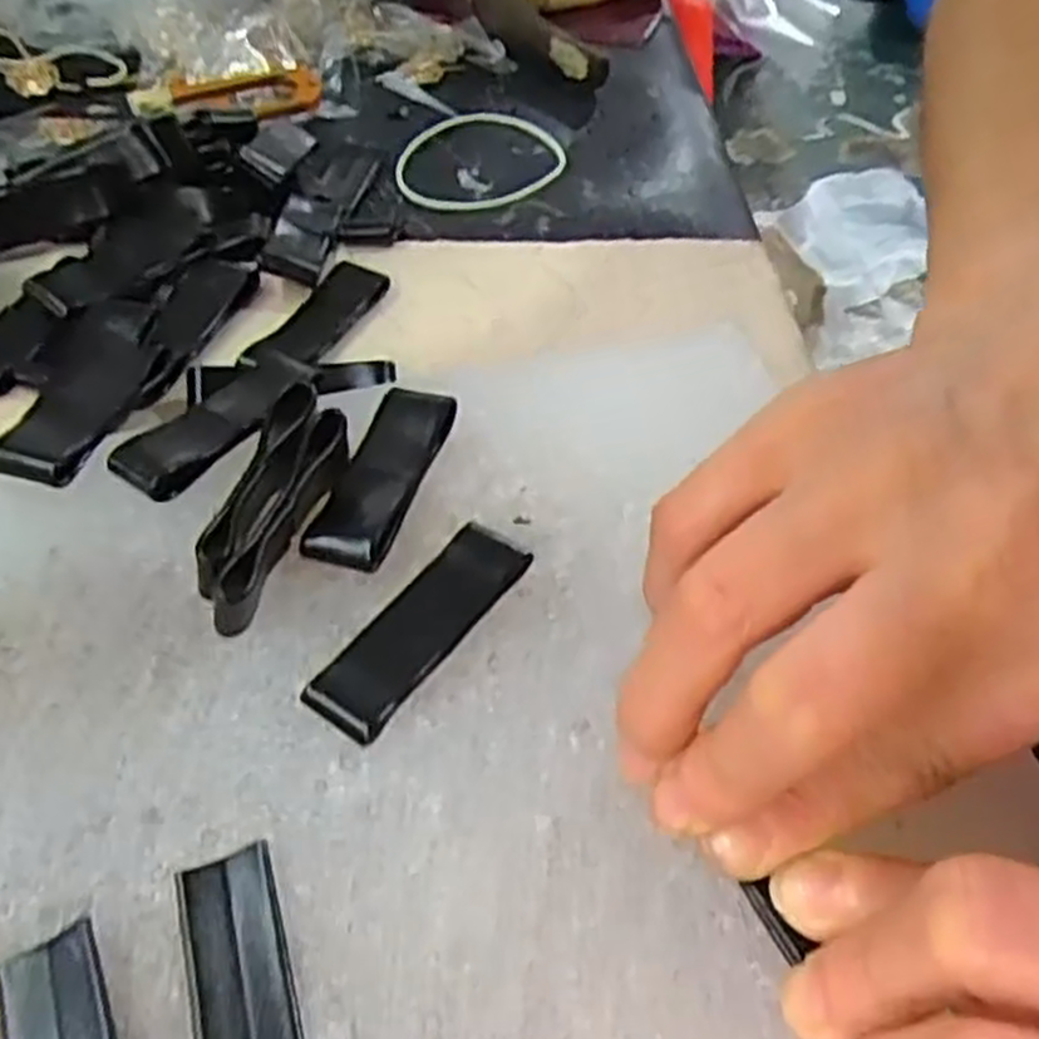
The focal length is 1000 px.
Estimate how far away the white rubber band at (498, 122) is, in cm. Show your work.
Opposite edges: (394, 170), (566, 154)
Real size ~ 6.8 cm
Size in the image = sqrt((566 - 394)**2 + (170 - 154)**2) = 173 px
Distance from the camera = focal length * real size / size in the image = 1000 * 6.8 / 173 = 39.3 cm
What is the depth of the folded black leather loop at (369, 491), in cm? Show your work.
Opposite edges: (436, 394), (334, 565)
Real size ~ 4.7 cm
Size in the image = sqrt((436 - 334)**2 + (565 - 394)**2) = 199 px
Distance from the camera = focal length * real size / size in the image = 1000 * 4.7 / 199 = 23.6 cm
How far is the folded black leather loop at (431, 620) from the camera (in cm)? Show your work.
Opposite edges: (499, 537), (332, 722)
Real size ~ 5.3 cm
Size in the image = sqrt((499 - 332)**2 + (722 - 537)**2) = 249 px
Distance from the camera = focal length * real size / size in the image = 1000 * 5.3 / 249 = 21.3 cm
